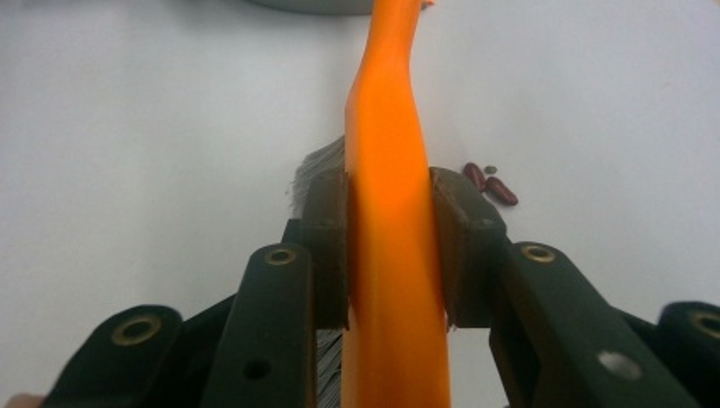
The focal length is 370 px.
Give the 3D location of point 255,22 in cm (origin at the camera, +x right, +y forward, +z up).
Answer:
(-6.1, 21.6, 10.6)

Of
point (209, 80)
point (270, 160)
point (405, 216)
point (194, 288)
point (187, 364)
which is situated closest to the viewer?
point (187, 364)

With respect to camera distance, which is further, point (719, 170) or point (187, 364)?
point (719, 170)

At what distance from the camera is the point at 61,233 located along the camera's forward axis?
159 millimetres

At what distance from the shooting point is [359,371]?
3.11 inches

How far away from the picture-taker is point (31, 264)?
0.15m

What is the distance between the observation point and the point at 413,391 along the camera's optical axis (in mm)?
75

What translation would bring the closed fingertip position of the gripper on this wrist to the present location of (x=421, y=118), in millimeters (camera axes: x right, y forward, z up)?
(23, 77, 50)

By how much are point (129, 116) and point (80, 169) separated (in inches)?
1.35

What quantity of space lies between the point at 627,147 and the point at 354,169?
164 millimetres

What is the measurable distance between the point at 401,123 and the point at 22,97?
0.21 meters

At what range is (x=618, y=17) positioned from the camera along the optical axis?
0.23 metres

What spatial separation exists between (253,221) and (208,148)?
0.05m

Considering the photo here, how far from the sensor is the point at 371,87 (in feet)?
0.33

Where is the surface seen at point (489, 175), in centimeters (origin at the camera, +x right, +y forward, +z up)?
(6.2, 17.6, 1.3)

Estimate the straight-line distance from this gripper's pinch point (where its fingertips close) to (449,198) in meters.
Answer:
0.03

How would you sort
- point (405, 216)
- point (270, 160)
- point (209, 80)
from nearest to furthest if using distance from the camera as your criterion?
1. point (405, 216)
2. point (270, 160)
3. point (209, 80)

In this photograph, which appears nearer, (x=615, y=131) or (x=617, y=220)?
(x=617, y=220)

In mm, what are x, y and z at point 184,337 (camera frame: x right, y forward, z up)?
(-29, 60, -22)

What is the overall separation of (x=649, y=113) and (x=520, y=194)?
0.09m

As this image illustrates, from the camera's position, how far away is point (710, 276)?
15.8cm

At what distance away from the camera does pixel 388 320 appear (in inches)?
3.15

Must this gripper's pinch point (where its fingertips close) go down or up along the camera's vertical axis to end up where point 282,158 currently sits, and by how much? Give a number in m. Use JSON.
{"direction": "up", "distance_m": 0.028}

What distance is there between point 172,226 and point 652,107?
0.25m

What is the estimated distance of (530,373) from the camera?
0.201 feet

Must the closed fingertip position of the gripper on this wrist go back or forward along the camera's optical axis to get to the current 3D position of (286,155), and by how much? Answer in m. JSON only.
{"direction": "forward", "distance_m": 0.066}

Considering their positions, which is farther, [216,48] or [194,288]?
[216,48]
